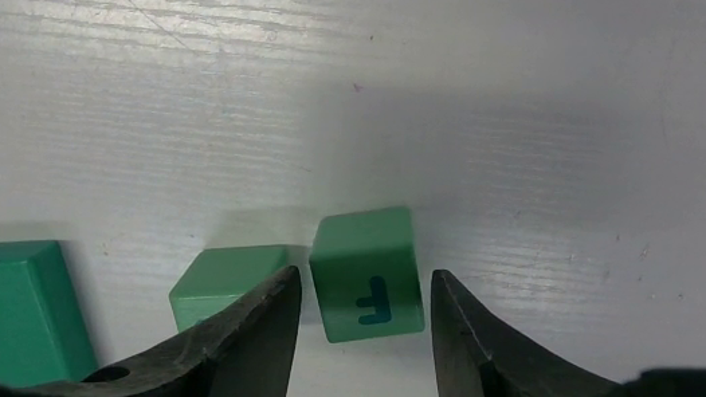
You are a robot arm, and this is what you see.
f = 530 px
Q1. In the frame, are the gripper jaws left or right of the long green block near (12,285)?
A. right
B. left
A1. A

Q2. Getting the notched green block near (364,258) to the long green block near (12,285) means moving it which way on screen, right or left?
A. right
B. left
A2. B

